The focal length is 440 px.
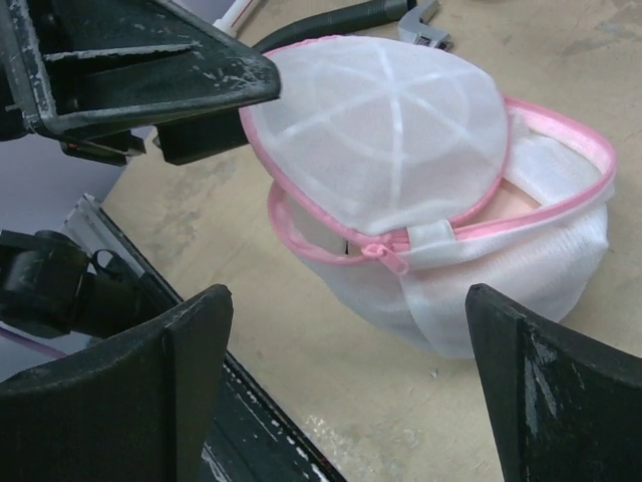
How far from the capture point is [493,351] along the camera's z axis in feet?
0.393

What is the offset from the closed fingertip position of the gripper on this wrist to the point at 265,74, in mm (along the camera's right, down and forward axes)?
(-30, -79, 15)

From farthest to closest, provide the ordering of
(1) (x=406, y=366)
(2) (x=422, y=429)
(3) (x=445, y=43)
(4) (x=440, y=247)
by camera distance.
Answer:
(3) (x=445, y=43), (1) (x=406, y=366), (2) (x=422, y=429), (4) (x=440, y=247)

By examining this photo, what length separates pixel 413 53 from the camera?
240 millimetres

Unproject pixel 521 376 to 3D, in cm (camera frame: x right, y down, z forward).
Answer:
(4.8, 3.2, 9.9)

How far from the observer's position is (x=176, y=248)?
1.730 ft

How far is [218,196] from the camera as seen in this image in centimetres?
52.1

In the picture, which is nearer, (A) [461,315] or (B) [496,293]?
(B) [496,293]

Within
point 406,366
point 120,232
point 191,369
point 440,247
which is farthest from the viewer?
point 120,232

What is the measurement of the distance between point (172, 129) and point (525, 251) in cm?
19.9

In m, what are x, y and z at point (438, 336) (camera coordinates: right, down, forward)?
(0.066, 0.053, 0.237)

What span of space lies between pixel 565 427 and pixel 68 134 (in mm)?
173

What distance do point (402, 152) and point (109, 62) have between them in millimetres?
131

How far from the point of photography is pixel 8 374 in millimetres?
629

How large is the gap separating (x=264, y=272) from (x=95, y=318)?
18.2 centimetres

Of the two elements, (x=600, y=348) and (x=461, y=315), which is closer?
(x=600, y=348)

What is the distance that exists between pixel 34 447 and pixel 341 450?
28.5 centimetres

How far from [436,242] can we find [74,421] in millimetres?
174

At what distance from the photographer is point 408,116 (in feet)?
0.726

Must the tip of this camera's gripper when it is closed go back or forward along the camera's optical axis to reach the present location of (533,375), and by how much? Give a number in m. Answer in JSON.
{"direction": "back", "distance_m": 0.057}

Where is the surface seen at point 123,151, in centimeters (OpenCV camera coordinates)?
(-9.6, -4.4, 22.0)

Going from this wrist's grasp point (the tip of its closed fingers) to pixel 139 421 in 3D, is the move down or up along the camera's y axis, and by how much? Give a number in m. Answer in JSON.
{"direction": "down", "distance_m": 0.018}

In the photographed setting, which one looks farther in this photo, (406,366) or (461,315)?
(406,366)

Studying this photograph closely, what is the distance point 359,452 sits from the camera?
0.303 m

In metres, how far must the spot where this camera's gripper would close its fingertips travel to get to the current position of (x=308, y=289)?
0.241

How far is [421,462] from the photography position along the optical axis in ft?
0.907

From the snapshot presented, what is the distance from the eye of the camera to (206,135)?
249mm
